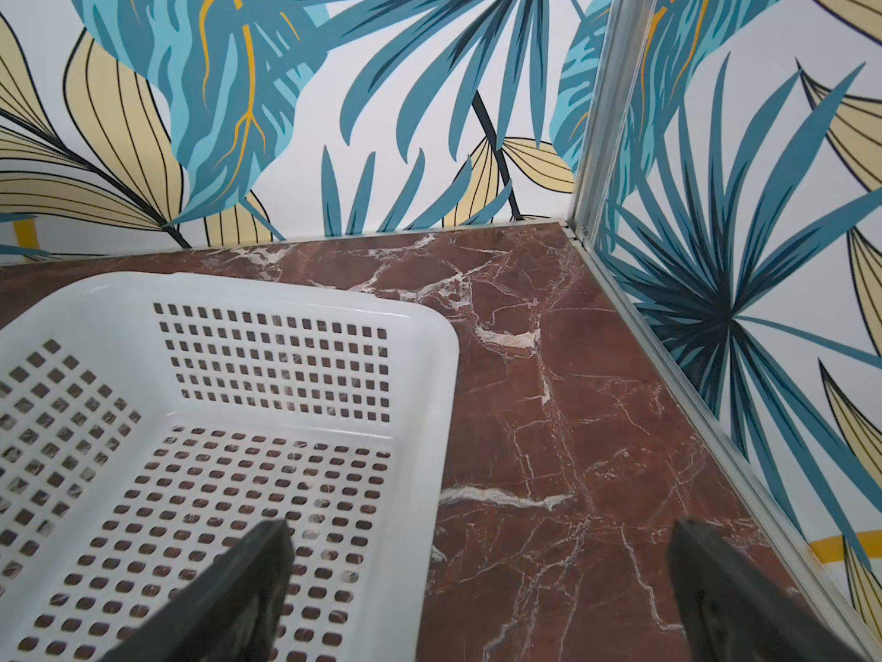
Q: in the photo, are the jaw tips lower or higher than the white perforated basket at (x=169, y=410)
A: lower
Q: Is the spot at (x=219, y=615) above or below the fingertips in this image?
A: below
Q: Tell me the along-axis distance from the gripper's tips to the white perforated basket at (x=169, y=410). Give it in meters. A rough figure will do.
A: 0.18
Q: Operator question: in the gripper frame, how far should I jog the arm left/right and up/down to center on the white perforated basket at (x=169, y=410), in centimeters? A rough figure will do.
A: left 24 and down 11
